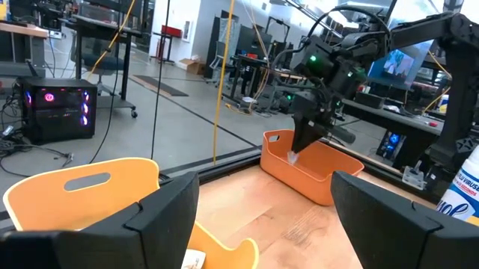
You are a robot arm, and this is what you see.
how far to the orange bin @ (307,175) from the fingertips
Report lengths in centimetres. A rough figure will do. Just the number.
37
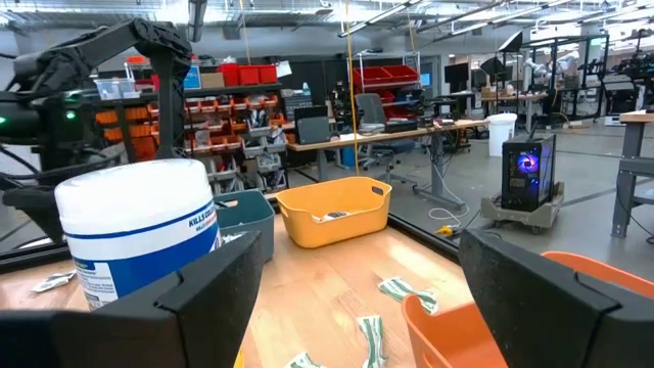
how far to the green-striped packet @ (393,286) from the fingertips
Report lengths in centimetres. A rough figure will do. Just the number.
36
